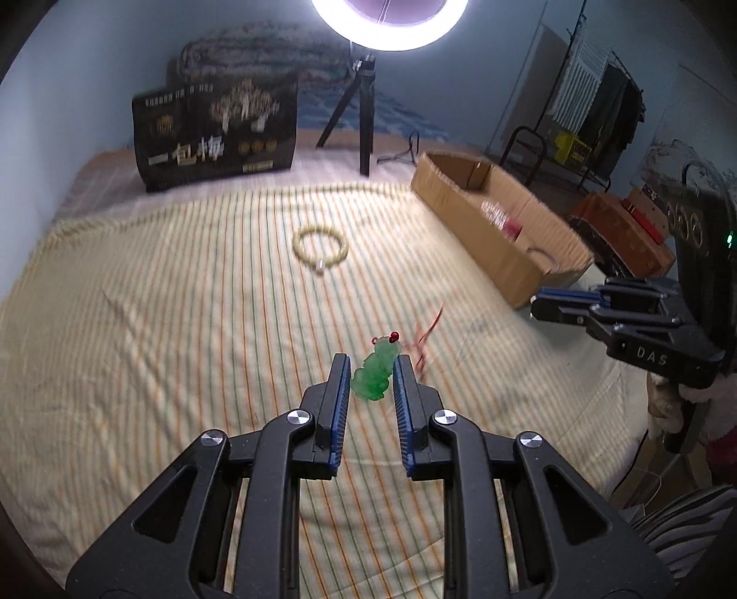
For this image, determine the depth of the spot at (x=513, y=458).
around 2.4 inches
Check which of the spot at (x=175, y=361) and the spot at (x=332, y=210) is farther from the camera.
the spot at (x=332, y=210)
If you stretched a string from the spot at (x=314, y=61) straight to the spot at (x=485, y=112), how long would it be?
around 60.1 inches
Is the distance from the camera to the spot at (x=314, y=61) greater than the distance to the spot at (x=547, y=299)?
yes
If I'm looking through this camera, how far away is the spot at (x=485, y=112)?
around 68.9 inches
